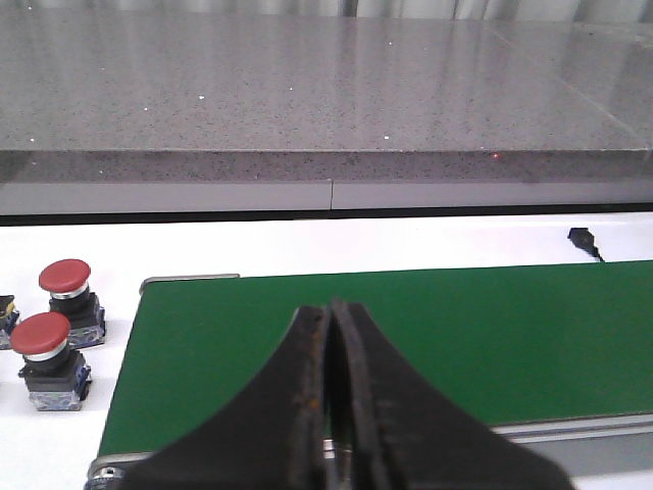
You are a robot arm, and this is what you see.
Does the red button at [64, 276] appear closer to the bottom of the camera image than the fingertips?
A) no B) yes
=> A
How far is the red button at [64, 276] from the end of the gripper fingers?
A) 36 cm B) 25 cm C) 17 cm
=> A
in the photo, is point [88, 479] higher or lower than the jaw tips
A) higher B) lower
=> B
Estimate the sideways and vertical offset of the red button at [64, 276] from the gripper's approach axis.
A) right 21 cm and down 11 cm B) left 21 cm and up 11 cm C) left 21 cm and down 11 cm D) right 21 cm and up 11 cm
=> C
